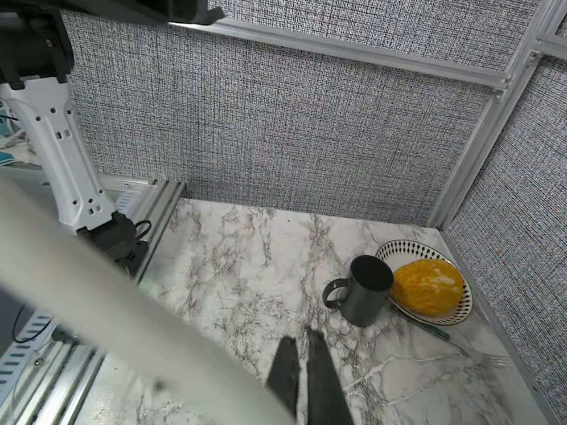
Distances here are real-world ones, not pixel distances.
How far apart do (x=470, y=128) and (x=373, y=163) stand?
0.252m

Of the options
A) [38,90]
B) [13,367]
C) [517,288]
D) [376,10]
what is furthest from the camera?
[517,288]

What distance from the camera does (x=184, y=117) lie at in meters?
0.712

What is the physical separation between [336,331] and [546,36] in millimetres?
670

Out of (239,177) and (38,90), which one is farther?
(239,177)

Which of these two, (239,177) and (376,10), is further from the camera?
(239,177)

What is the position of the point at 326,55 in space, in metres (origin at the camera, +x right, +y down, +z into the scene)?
(0.094, -0.320, 0.618)

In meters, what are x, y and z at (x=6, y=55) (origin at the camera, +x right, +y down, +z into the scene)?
(-0.299, -0.159, 0.330)

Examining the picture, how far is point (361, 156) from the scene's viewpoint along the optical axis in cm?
76.2

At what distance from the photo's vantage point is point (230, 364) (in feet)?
0.227

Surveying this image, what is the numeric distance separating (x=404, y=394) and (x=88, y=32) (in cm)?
86.5

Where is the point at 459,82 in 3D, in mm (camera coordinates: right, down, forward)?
(410, -282, 644)

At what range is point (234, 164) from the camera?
0.783 metres

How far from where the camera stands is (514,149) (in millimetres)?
648

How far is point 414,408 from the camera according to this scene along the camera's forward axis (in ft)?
1.572

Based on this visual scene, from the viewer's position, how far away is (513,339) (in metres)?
0.609

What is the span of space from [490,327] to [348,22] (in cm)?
65.8

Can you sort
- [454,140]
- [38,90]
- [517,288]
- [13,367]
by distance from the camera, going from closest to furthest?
[38,90] < [13,367] < [517,288] < [454,140]

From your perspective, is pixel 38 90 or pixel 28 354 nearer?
pixel 38 90

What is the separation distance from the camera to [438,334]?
1.888 ft

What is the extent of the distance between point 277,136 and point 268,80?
130mm

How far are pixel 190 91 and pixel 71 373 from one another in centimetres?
52.1

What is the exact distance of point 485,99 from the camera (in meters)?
0.665
